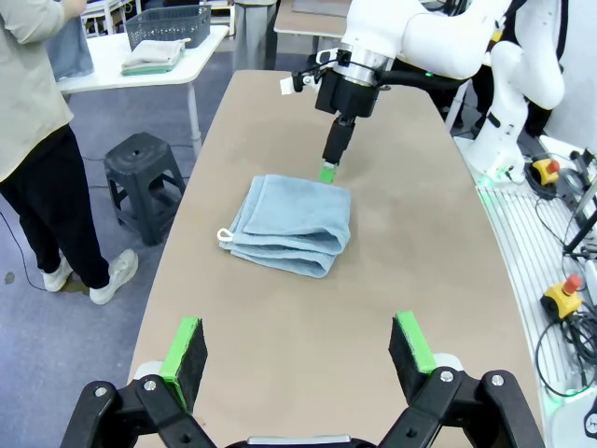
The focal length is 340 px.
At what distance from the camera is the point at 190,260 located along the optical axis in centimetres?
50.3

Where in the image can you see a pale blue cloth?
[69, 47]

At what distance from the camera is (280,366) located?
16.22 inches

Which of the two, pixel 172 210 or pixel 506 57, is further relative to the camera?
pixel 172 210

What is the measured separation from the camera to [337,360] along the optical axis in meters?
0.422

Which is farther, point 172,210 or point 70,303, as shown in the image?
point 172,210

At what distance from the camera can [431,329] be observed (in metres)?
0.456

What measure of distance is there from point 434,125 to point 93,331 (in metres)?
1.506

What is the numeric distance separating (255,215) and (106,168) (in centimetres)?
112.3

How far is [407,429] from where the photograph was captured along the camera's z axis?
7.3 centimetres

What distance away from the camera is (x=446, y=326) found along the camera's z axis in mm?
460

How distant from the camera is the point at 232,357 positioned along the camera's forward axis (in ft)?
1.359

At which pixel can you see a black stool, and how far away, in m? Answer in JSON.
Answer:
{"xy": [140, 176], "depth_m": 1.293}

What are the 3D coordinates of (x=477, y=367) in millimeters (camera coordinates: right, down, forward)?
(263, 198, 418)

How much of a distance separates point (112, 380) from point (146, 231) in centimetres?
71.3

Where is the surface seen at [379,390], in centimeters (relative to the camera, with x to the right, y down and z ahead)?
(10.7, 20.6, 39.7)

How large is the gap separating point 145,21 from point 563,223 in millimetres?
1605

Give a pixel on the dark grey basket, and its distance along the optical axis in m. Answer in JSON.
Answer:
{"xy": [167, 23], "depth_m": 1.006}

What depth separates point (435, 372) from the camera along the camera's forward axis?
3.66 inches

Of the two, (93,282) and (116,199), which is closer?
(93,282)
